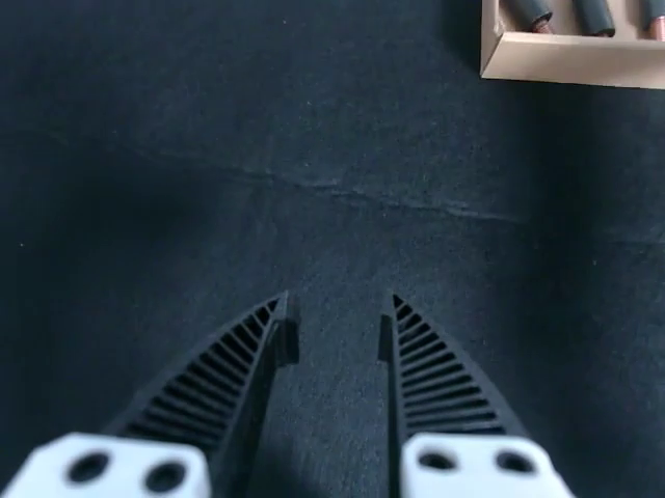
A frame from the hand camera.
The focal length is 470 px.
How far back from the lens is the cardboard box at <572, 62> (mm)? Relative to the camera, the cardboard box at <572, 62> sits at a depth of 270 millimeters.
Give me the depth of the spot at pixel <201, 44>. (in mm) Along the camera's viewing axis, the spot at pixel <201, 44> is 300 millimeters out.
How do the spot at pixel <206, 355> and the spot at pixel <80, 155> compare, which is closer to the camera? Out of the spot at pixel <206, 355> and the spot at pixel <80, 155>, closest to the camera is the spot at pixel <206, 355>.
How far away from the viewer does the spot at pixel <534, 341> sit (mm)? The spot at pixel <534, 341> has a depth from the camera of 259 millimeters.
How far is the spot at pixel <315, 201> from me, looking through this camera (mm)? The range from the camera to the spot at pixel <315, 201> is 278 millimeters.
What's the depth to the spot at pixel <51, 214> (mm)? From the lens, the spot at pixel <51, 214> is about 278 millimeters away.
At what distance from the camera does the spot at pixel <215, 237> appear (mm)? Looking through the camera, the spot at pixel <215, 237> is about 274 millimeters away.
